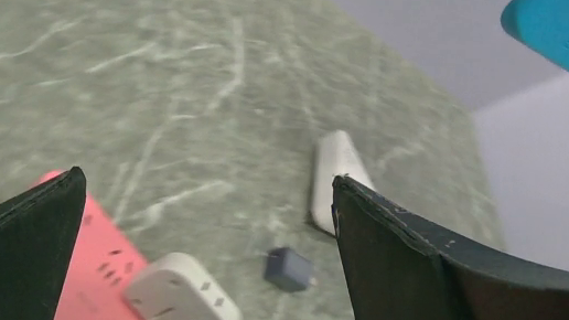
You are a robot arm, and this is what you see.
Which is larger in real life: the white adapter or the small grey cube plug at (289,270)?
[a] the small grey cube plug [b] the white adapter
[b] the white adapter
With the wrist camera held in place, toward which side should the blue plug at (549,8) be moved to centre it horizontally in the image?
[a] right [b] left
[b] left
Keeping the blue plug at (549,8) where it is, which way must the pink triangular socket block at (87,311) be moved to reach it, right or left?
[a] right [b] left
[a] right
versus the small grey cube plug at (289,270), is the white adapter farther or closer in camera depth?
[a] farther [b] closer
[b] closer
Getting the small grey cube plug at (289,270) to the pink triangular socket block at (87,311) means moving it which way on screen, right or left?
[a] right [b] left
[b] left
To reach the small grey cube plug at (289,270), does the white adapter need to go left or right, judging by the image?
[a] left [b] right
[b] right
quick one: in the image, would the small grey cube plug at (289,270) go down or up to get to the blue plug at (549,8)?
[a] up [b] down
[a] up
